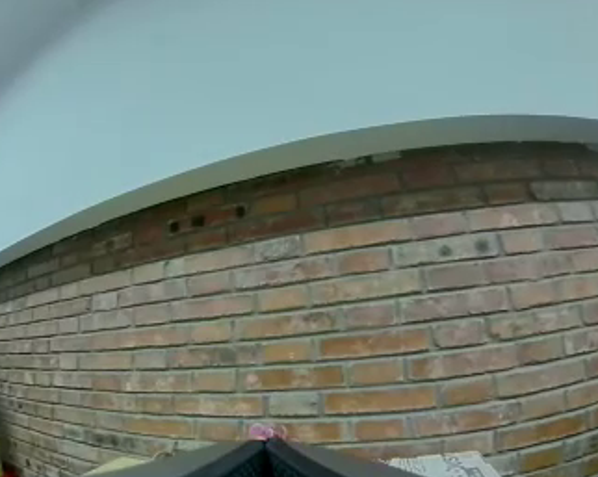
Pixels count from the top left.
Where in the image can you see the brick wall?
(418, 305)
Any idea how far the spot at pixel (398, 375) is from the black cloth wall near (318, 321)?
Not in view.
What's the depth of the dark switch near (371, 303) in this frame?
No dark switch visible.
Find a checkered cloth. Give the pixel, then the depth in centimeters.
Not in frame.
How far from the camera would you say the spot at pixel (303, 292) is?
60.2 cm.
